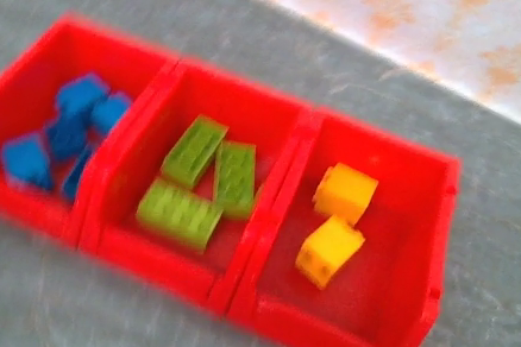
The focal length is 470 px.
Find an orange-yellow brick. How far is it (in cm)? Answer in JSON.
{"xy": [346, 189], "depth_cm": 38.9}
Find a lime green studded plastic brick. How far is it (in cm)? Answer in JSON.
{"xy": [175, 213], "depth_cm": 37.9}
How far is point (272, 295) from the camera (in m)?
0.368
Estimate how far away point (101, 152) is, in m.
0.337
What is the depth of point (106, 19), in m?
0.544
